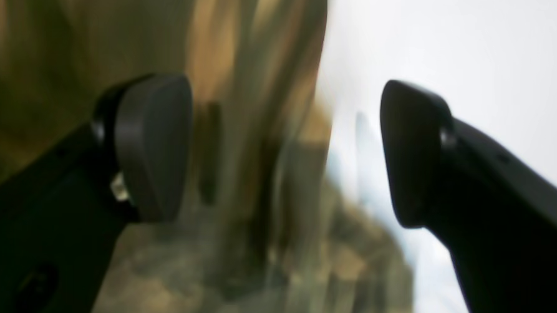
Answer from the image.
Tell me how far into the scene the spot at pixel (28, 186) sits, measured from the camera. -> Depth: 6.1 cm.
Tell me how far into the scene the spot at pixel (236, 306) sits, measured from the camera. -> Depth: 20.0 cm.
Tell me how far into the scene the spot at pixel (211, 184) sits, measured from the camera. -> Depth: 18.6 cm.
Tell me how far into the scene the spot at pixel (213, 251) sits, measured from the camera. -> Depth: 19.4 cm.
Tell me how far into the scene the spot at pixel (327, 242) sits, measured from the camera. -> Depth: 18.7 cm.
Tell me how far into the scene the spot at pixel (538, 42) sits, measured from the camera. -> Depth: 15.6 cm.
